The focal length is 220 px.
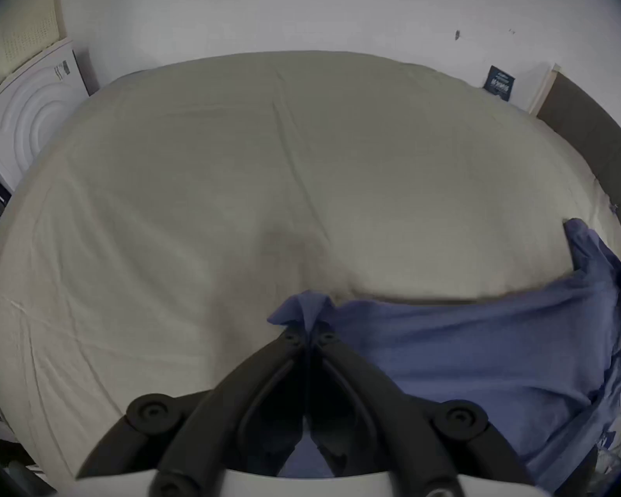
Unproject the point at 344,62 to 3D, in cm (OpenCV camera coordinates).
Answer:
(9.5, -52.0, 46.7)

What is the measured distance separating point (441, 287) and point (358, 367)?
13.1cm

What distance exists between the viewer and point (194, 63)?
0.504 metres

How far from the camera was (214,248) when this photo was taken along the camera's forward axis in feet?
0.566

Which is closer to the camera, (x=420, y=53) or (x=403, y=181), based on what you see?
(x=403, y=181)

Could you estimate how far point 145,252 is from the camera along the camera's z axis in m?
0.167

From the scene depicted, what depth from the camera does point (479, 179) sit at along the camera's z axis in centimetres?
23.5

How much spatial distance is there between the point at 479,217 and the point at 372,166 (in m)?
0.139

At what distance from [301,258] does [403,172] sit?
0.507 ft

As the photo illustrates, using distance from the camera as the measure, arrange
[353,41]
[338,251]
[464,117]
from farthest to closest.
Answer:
[353,41]
[464,117]
[338,251]

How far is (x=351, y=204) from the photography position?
0.653 ft

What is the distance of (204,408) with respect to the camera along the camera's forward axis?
1.96 inches

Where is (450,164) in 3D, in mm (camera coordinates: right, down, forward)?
(187, -108, 242)

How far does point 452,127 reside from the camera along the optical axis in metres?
0.300

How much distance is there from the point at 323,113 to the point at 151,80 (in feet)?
2.043

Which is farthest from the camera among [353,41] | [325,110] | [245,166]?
[353,41]

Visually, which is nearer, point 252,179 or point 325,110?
point 252,179

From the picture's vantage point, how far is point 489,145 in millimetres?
287

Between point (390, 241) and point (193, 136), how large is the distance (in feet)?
0.903

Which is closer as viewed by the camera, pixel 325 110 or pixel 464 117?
pixel 325 110

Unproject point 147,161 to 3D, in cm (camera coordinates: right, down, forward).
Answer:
(-21.4, -11.0, 22.2)

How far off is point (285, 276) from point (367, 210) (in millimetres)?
96

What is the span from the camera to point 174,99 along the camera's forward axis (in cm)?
31.9
